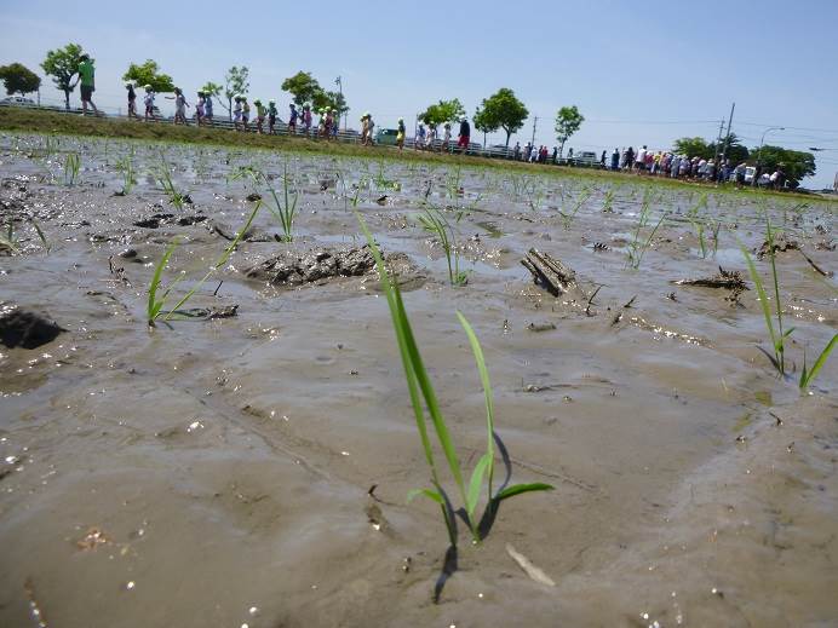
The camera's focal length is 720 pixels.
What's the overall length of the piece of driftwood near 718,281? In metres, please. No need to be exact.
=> 0.09 m
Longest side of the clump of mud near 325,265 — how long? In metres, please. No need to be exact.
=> 0.21 m
